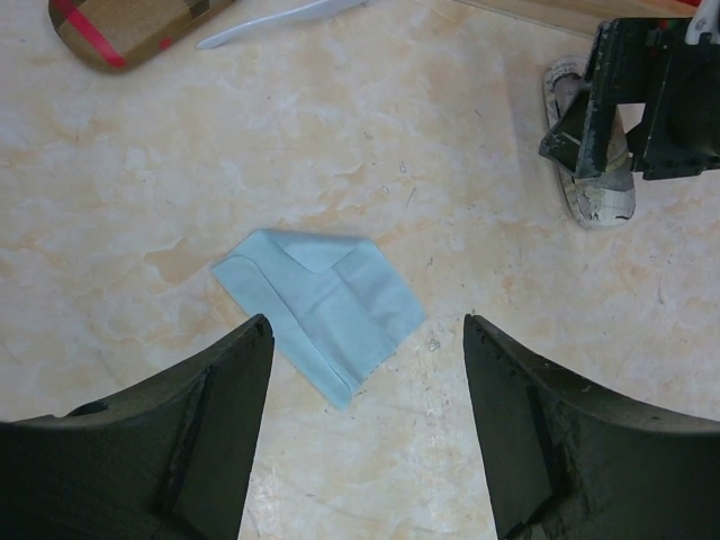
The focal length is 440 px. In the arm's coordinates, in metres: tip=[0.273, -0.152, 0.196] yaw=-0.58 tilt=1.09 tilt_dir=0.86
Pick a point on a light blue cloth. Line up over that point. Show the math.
Light blue cloth: pixel (341, 309)
Where the gripper would land: (312, 344)
Gap right in the image ~ 0.021 m
Gap up in the image ~ 0.026 m
Image right, in the arm's axes = (cos(yaw), sin(yaw)) = (cos(-0.58), sin(-0.58)) = (0.836, -0.548)
Image up, in the arm's axes = (-sin(yaw), cos(yaw)) = (0.548, 0.836)
Move = gap right * image right + gap up * image up = 0.021 * (0.836, -0.548) + 0.026 * (0.548, 0.836) = (0.032, 0.010) m
Target = tip + move = (0.273, -0.152) + (0.032, 0.010) = (0.305, -0.142) m
Distance to move = sqrt(0.032**2 + 0.010**2) = 0.034 m
Lined up before moving (within 0.02 m)? 0.034 >= 0.02, so no
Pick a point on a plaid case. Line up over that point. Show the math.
Plaid case: pixel (114, 34)
Where the gripper would land: (312, 344)
Gap right in the image ~ -0.141 m
Gap up in the image ~ 0.201 m
Image right, in the arm's axes = (cos(yaw), sin(yaw)) = (cos(-0.58), sin(-0.58)) = (0.836, -0.548)
Image up, in the arm's axes = (-sin(yaw), cos(yaw)) = (0.548, 0.836)
Move = gap right * image right + gap up * image up = -0.141 * (0.836, -0.548) + 0.201 * (0.548, 0.836) = (-0.008, 0.245) m
Target = tip + move = (0.273, -0.152) + (-0.008, 0.245) = (0.265, 0.093) m
Distance to move = sqrt((-0.008)**2 + 0.245**2) = 0.245 m
Lined up before moving (within 0.02 m)? 0.245 >= 0.02, so no
